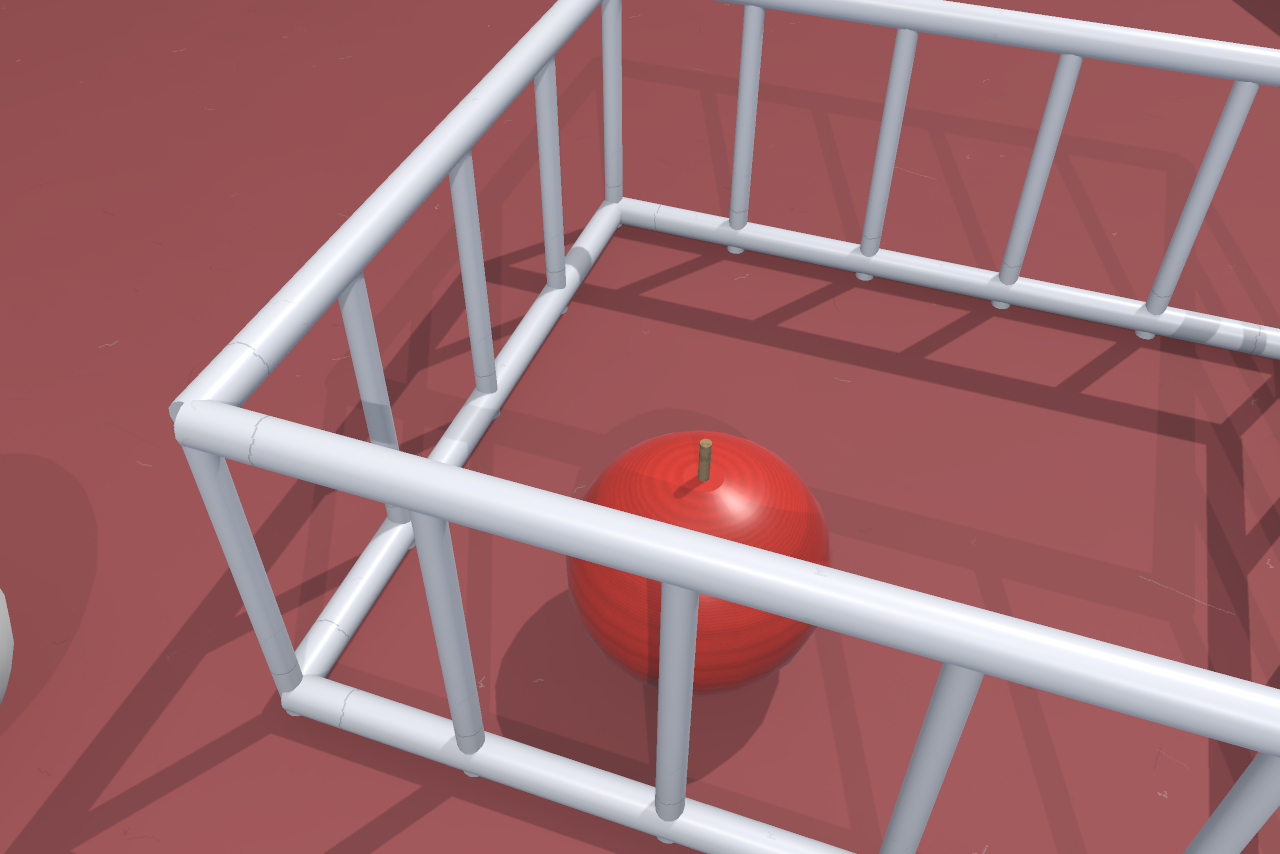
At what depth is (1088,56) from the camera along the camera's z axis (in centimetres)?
30.7

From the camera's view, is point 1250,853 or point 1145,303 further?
point 1145,303

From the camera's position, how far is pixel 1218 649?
0.274 m

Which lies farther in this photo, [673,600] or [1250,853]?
[1250,853]

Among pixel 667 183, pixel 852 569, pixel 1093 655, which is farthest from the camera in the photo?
pixel 667 183

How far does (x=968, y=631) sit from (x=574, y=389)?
194mm

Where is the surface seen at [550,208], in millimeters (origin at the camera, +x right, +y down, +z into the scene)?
(-27, -65, 338)

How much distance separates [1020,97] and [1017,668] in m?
0.371

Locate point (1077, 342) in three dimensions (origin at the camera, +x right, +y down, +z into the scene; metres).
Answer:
(0.139, -0.027, 0.357)

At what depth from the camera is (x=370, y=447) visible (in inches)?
7.39

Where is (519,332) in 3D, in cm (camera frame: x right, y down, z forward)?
(-3.7, -2.9, 34.3)

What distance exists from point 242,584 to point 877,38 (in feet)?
1.308

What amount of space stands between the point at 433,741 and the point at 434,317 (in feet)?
0.526

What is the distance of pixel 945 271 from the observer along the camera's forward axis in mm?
367

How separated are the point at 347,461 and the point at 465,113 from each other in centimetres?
11.5

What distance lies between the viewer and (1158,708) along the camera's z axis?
0.513ft

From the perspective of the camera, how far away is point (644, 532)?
6.88 inches

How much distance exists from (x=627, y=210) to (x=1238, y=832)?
10.95 inches

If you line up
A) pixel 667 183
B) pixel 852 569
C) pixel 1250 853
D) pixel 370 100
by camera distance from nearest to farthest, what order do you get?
pixel 1250 853 < pixel 852 569 < pixel 667 183 < pixel 370 100

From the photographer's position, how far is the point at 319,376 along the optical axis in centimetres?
34.4

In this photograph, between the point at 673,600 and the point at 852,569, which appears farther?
the point at 852,569

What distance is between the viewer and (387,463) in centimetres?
18.5

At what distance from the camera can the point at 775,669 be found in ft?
0.806
